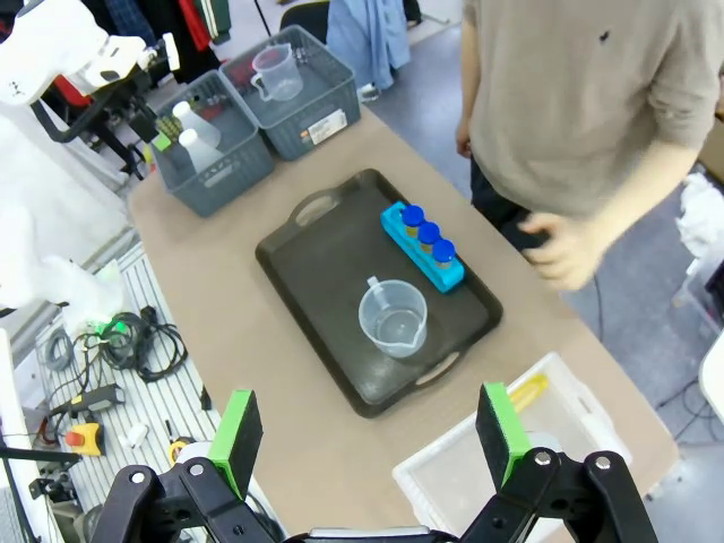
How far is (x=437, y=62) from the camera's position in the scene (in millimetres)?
2196

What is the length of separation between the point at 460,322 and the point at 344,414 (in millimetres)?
241

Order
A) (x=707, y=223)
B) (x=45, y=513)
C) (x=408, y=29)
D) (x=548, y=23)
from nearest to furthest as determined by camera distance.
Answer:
1. (x=548, y=23)
2. (x=45, y=513)
3. (x=707, y=223)
4. (x=408, y=29)

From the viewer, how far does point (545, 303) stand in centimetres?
64.6

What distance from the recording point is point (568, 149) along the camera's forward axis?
0.583 metres

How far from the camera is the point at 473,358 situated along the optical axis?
0.638m

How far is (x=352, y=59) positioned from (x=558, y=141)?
61.86 inches

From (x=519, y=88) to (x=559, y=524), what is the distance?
0.650 meters

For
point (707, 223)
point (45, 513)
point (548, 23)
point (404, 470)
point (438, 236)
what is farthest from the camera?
point (707, 223)

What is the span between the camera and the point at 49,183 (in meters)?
1.509

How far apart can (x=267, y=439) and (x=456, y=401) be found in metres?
0.320

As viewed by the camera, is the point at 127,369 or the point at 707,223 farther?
the point at 707,223

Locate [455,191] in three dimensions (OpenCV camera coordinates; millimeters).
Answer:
(175, -164, 758)

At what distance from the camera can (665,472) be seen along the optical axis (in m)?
0.492

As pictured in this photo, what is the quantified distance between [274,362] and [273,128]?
0.440 m

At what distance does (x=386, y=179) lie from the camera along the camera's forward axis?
76.0cm

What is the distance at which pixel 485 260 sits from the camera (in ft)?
2.284

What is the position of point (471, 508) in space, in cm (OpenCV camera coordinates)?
(16.5, 35.1, 54.6)

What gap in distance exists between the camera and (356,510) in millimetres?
578

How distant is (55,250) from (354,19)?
1916 millimetres

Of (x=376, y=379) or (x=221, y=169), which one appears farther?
(x=221, y=169)

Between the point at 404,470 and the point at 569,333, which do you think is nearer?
the point at 404,470

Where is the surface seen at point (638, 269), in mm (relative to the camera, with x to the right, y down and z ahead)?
(1195, -35, 1511)
